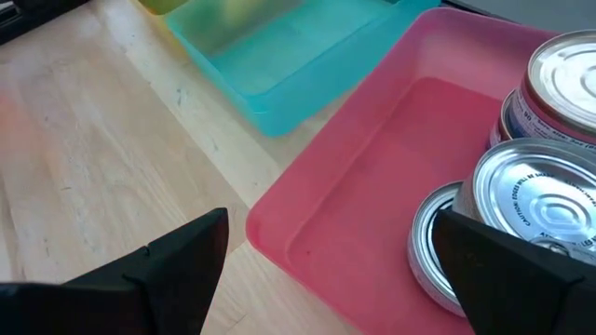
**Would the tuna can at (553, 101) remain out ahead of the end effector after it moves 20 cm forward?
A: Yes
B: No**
B: No

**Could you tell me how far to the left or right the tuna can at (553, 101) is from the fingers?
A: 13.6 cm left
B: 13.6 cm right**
B: 13.6 cm right

